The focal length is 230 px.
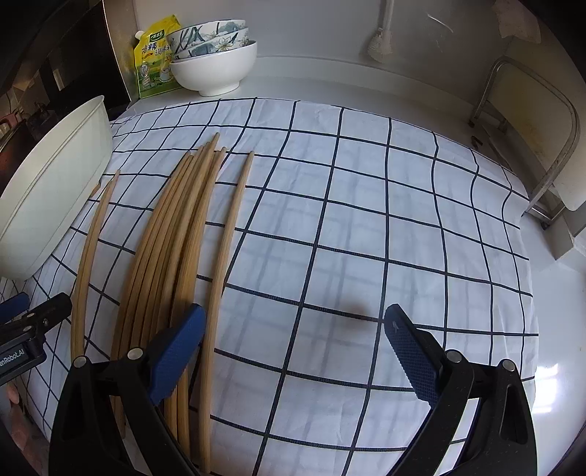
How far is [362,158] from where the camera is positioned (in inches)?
7.20

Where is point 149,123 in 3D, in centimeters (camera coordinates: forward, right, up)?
(22.2, -19.6, 17.1)

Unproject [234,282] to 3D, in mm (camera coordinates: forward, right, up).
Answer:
(130, -36, -19)

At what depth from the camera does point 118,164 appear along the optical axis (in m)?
0.195

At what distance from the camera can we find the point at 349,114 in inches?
7.10

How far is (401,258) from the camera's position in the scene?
0.137 m

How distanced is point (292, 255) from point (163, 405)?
123 mm

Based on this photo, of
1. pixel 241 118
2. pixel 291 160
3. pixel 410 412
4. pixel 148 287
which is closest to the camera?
pixel 410 412

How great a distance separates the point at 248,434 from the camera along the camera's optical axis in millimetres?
87

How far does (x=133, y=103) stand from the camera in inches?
12.13

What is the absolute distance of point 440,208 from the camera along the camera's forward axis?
0.159 metres

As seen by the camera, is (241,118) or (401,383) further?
(241,118)

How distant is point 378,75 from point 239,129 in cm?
25.8

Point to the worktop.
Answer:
(571, 304)

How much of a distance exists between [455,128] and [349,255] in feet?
1.031

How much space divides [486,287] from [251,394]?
176 mm

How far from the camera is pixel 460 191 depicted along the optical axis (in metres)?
0.167

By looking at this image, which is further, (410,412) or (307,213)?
(307,213)
